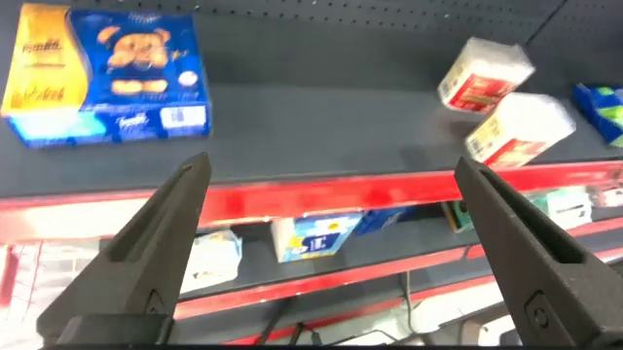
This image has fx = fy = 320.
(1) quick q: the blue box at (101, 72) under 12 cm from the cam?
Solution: No
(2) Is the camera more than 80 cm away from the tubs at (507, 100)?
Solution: No
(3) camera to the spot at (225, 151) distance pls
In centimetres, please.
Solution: The spot at (225, 151) has a depth from the camera of 33 cm.
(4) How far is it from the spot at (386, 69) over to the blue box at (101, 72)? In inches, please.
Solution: The actual distance between the spot at (386, 69) and the blue box at (101, 72) is close to 15 in.
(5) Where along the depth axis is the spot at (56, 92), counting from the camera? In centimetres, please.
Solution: The camera sees the spot at (56, 92) at a depth of 27 cm.
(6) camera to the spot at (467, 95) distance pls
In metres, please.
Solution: Looking through the camera, the spot at (467, 95) is about 0.45 m away.
